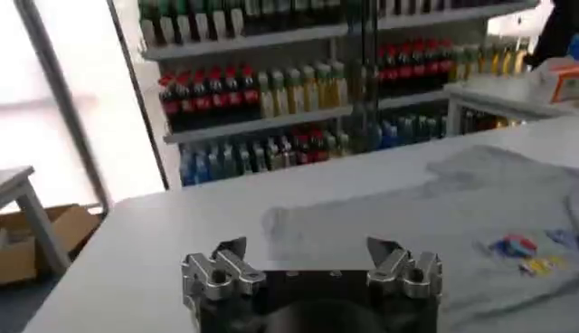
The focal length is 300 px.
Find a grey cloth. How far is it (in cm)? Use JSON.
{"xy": [498, 195], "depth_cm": 47.7}
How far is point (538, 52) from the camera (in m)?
1.296
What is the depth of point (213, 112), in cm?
135.7
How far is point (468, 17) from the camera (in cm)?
139.4
